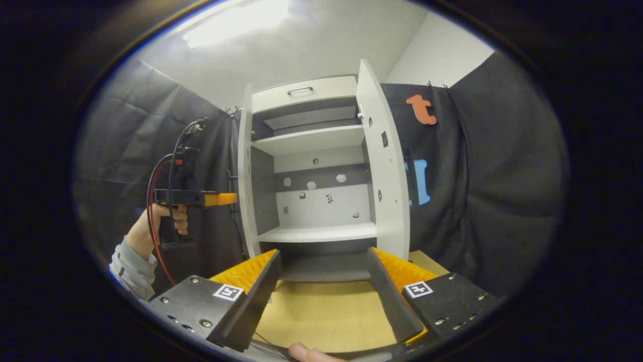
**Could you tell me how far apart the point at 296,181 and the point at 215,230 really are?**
Approximately 0.641 m.

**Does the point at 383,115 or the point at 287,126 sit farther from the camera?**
The point at 287,126, it's more distant.

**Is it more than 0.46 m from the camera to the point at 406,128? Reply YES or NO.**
YES.

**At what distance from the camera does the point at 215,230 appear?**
0.828 m from the camera.

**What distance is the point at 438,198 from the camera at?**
0.806 m or so.

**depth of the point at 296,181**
I'd say 0.865 m.

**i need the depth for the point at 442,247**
About 0.788 m from the camera.

